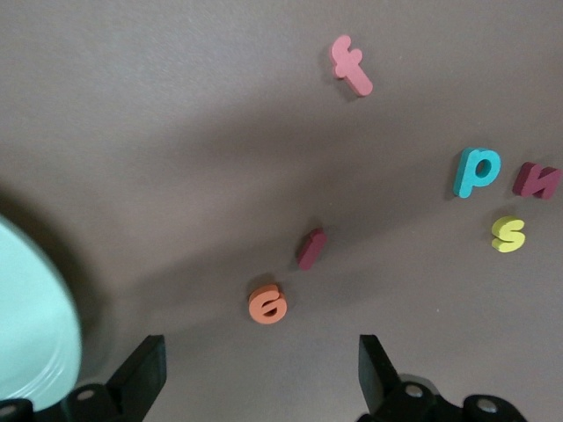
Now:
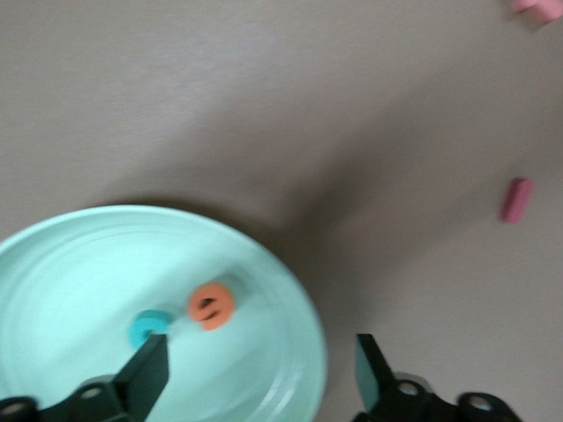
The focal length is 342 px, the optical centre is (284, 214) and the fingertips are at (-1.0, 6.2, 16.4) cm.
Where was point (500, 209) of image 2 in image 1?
[296, 255]
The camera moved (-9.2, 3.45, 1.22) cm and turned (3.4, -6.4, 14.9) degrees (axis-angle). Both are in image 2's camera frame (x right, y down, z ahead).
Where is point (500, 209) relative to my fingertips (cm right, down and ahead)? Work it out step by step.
In image 1: (296, 255)
Lens distortion: small
With the camera's turn undone = (296, 255) rotated by (-3.4, 6.4, -14.9) degrees = (347, 267)
Parallax in x = 347 - 500 = -153 px
Pixels from centre = 347 - 284 = 63 px
Depth = (focal length × move right - pixels from centre × move ahead) / parallax = (342 × (-9.2) - 63 × 1.22) / (-153) = (-3146.4 - 76.86) / (-153) = -3223.26 / (-153) = 21.1 cm
Right of the camera ≈ 13.5 cm
Down from the camera ≈ -0.3 cm
Offset = (right, down, depth) - fingertips = (13.5, -0.3, 21.1) - (-1.0, 6.2, 16.4) = (14.5, -6.5, 4.7) cm
Would closing now pinch that exact spot? no
